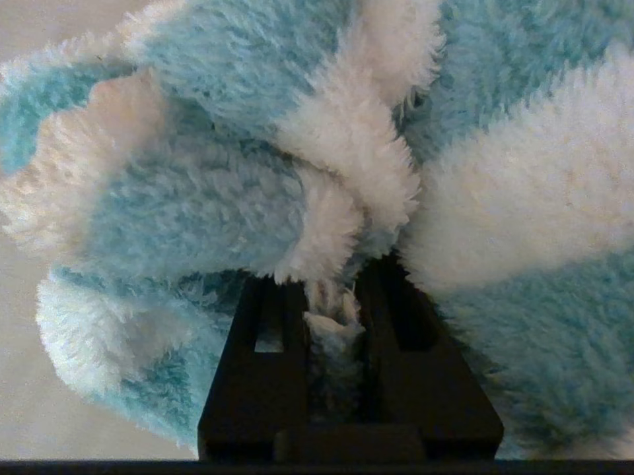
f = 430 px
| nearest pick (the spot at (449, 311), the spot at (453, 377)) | The spot at (453, 377) |
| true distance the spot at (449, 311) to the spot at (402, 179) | 3 cm |
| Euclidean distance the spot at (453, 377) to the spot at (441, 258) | 3 cm |
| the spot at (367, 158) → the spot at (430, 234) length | 2 cm |
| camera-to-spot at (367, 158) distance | 9 cm |
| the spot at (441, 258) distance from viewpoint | 10 cm |
